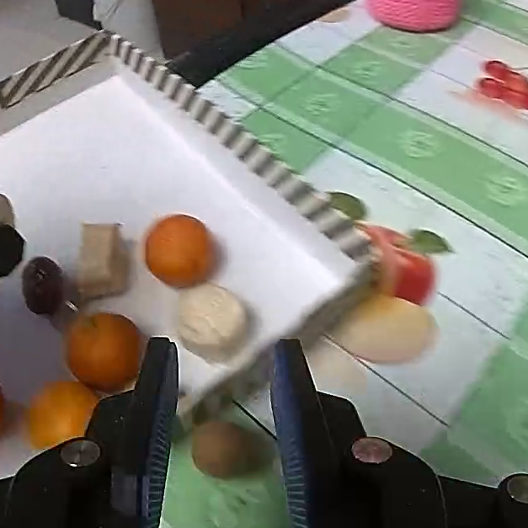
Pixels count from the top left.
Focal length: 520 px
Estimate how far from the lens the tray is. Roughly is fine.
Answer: It's 30 cm away.
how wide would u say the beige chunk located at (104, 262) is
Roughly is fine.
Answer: About 2 cm, judging by the image.
